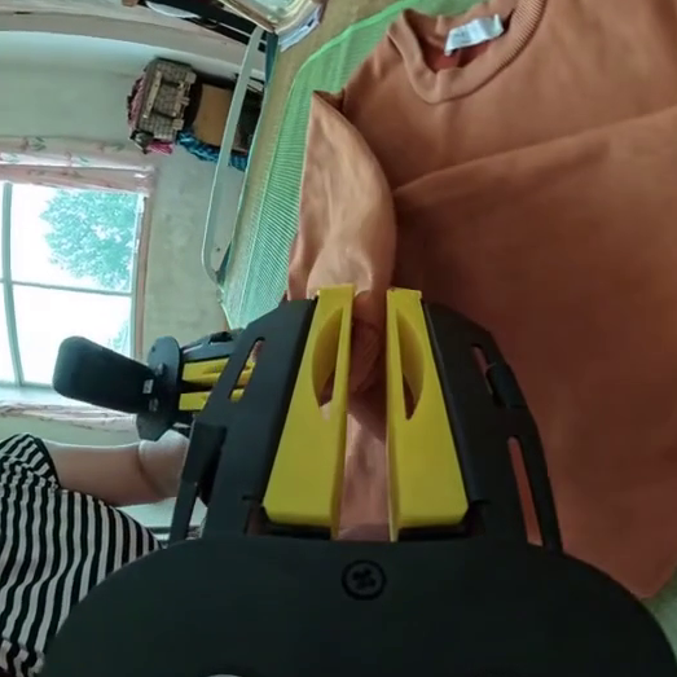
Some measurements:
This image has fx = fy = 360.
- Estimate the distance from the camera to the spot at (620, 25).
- 11.9 cm.
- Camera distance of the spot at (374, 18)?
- 38.1 cm.
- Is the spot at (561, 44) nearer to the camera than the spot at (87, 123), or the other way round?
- The spot at (561, 44).
